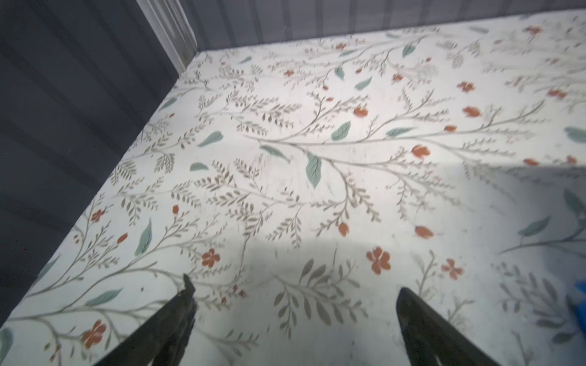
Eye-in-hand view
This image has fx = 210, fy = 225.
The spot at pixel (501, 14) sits 0.32 meters from the camera.
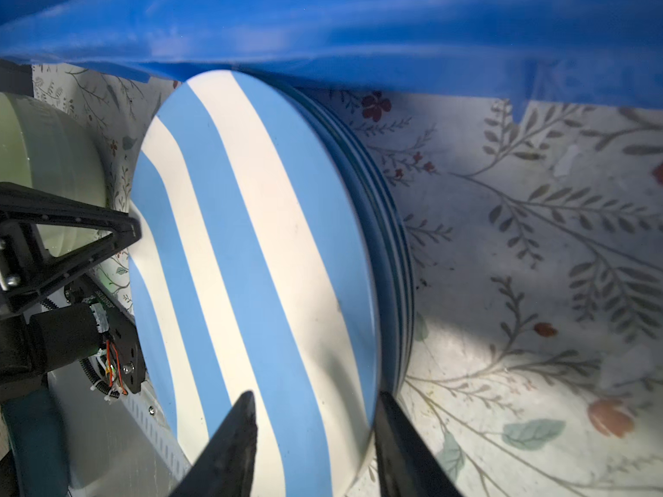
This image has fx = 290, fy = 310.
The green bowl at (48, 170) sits 0.23 meters from the camera.
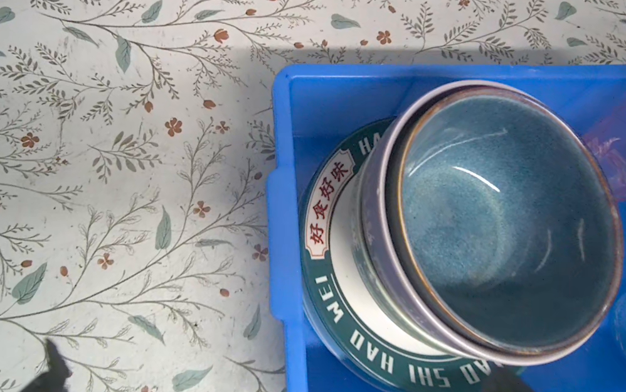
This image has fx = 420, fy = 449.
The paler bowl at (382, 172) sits 0.24 meters from the camera.
